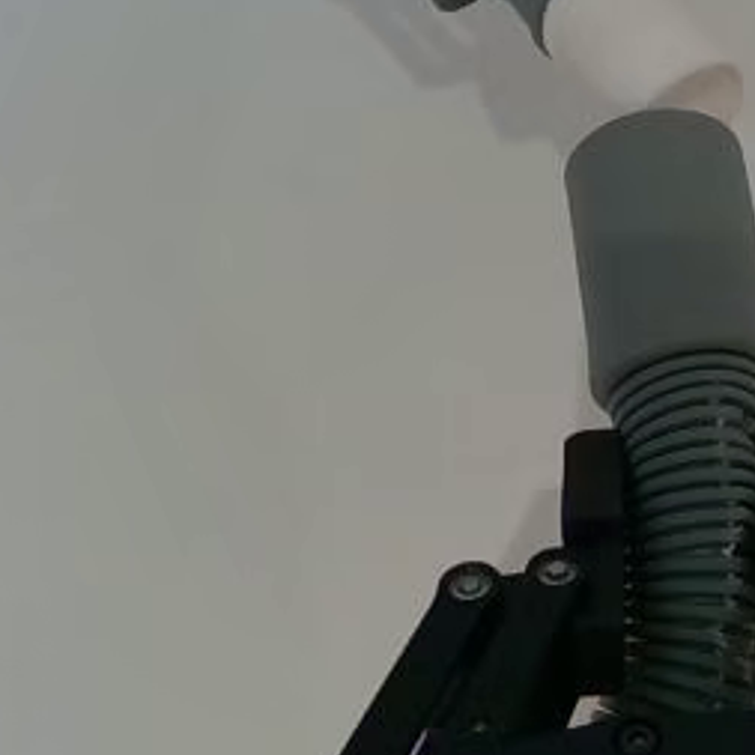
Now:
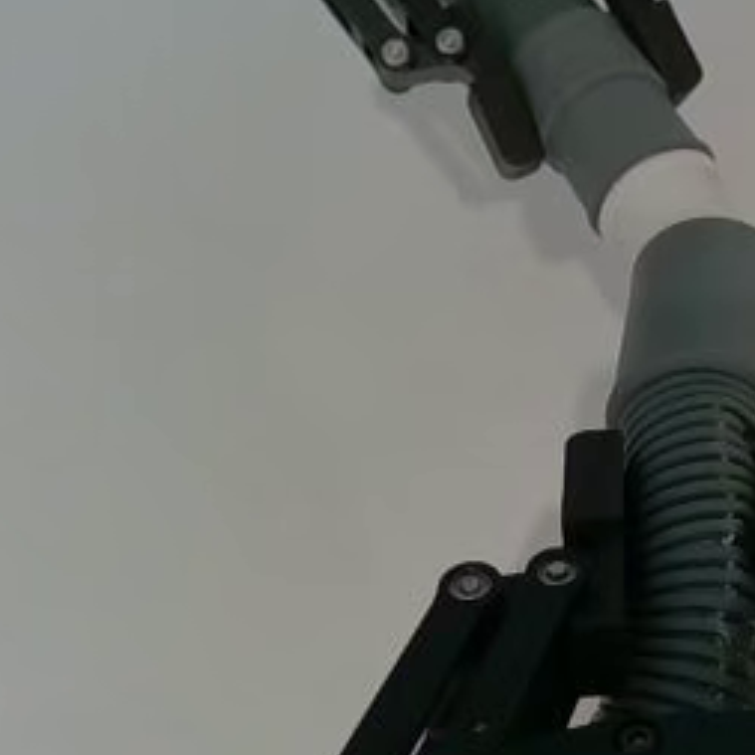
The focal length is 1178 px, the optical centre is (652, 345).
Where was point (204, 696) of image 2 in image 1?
[121, 611]
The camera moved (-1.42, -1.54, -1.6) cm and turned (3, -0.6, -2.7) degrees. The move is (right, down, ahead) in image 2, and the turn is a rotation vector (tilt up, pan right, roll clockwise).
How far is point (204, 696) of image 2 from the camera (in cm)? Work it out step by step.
In image 1: (121, 611)
Lens distortion: small
Corrected for the turn = (121, 611) rotated by (-3, 0.6, 2.7) degrees = (116, 650)
Disparity in x = 116 - 204 = -88 px
Pixels from centre = 116 - 652 = -536 px
Depth = (focal length × move right - pixels from centre × move ahead) / disparity = (1178 × (-1.42) - (-536) × (-1.6)) / (-88) = (-1672.76 - 857.6) / (-88) = -2530.36 / (-88) = 28.8 cm
